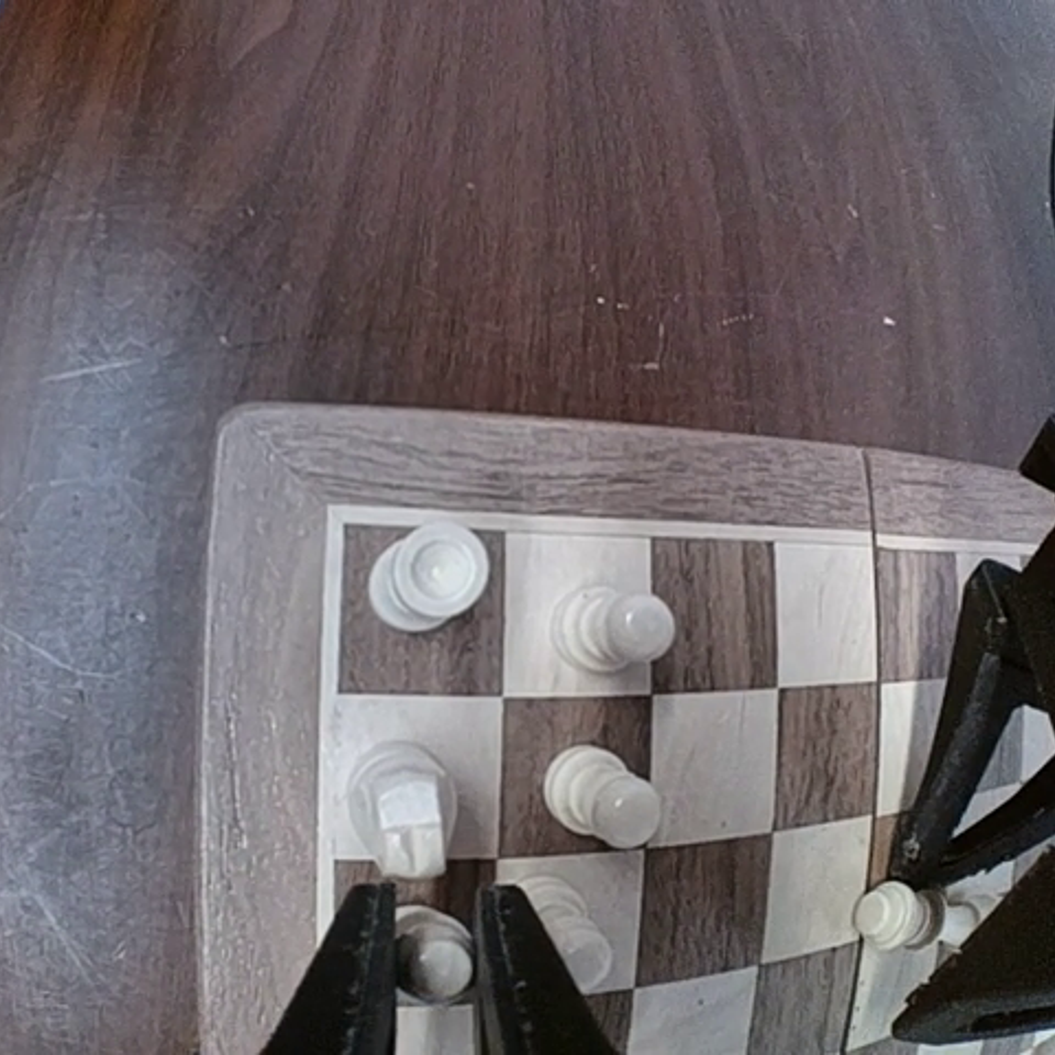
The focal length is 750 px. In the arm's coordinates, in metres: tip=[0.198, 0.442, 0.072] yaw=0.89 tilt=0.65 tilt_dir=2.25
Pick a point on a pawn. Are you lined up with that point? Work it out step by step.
Pawn: pixel (605, 803)
Spot straight below the gripper: (436, 920)
Offset right in the picture ≈ 0.028 m
Offset up in the picture ≈ 0.015 m
Picture right, in the arm's axes = (cos(yaw), sin(yaw)) = (cos(0.89), sin(0.89)) = (0.629, 0.777)
Picture up, in the arm's axes = (-sin(yaw), cos(yaw)) = (-0.777, 0.629)
Move = offset right × picture right + offset up × picture up = 0.028 × (0.629, 0.777) + 0.015 × (-0.777, 0.629) = (0.006, 0.031) m
New position = tip + move = (0.198, 0.442) + (0.006, 0.031) = (0.204, 0.473) m
Length of the move = √(0.006² + 0.031²) = 0.032 m
Lined up (within 0.02 m)? 0.032 ≥ 0.02, so no
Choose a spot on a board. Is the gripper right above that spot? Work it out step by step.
Board: pixel (812, 565)
Spot straight below the gripper: (436, 920)
Offset right in the picture ≈ 0.087 m
Offset up in the picture ≈ 0.055 m
Picture right, in the arm's axes = (cos(yaw), sin(yaw)) = (cos(0.89), sin(0.89)) = (0.629, 0.777)
Picture up, in the arm's axes = (-sin(yaw), cos(yaw)) = (-0.777, 0.629)
Move = offset right × picture right + offset up × picture up = 0.087 × (0.629, 0.777) + 0.055 × (-0.777, 0.629) = (0.012, 0.102) m
New position = tip + move = (0.198, 0.442) + (0.012, 0.102) = (0.210, 0.544) m
Length of the move = √(0.012² + 0.102²) = 0.103 m
Lined up (within 0.02 m)? 0.103 ≥ 0.02, so no
